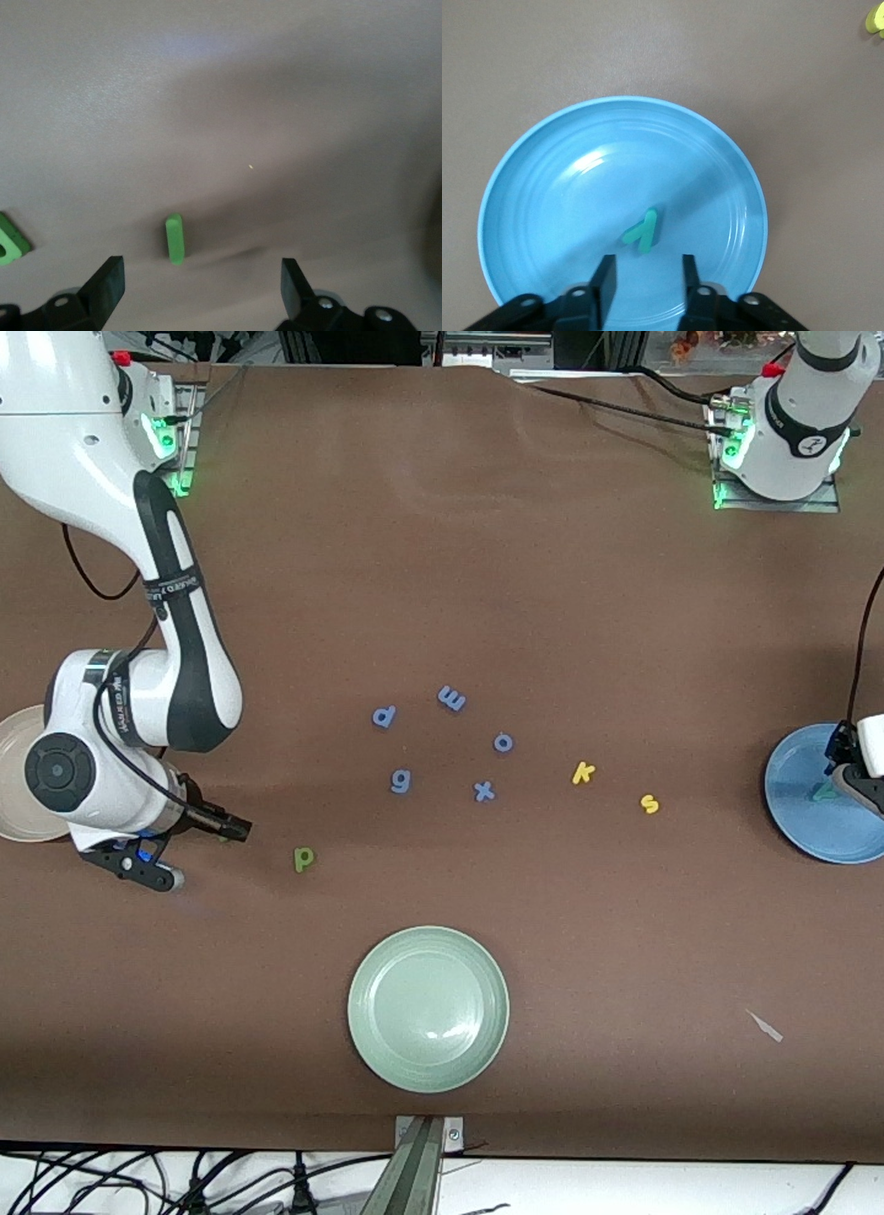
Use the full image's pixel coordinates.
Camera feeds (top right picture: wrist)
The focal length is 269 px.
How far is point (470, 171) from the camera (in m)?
0.190
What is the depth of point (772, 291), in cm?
23.2
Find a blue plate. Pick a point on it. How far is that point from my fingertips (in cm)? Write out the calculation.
Where the fingertips would meet: pixel (648, 269), depth ≈ 16.4 cm
Blue plate: pixel (546, 179), depth ≈ 18.8 cm
Forward = object depth − fingertip depth = 18.8 − 16.4 = 2.4 cm
Right of the fingertips ≈ -7.4 cm
Down from the fingertips ≈ -5.4 cm
Straight-line distance = √(forward² + right² + down²) = √(2.4² + (-7.4)² + (-5.4)²) = 9.5 cm
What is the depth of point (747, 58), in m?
0.201
